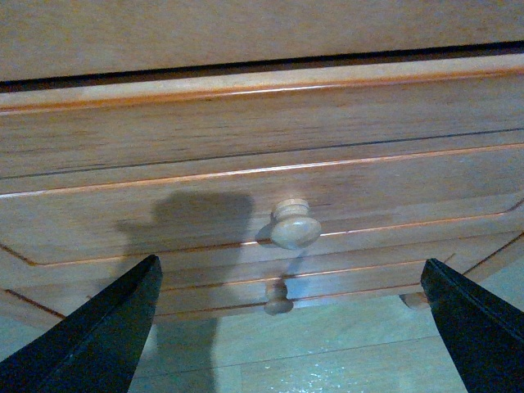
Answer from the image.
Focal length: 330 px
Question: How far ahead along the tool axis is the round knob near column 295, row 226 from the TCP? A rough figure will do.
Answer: 1 in

